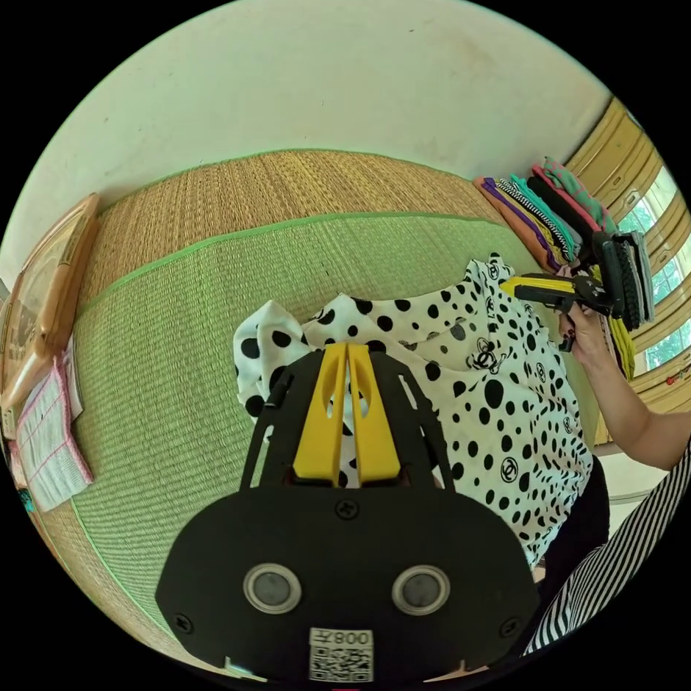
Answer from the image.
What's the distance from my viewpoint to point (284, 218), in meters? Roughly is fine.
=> 0.27m.
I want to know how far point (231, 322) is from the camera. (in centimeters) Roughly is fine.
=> 20cm.
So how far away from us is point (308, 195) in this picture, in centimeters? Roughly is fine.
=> 30cm.
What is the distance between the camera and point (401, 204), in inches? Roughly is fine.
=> 14in.
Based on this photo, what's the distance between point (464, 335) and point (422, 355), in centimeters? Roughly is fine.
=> 9cm.
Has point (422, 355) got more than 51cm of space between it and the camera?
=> No.
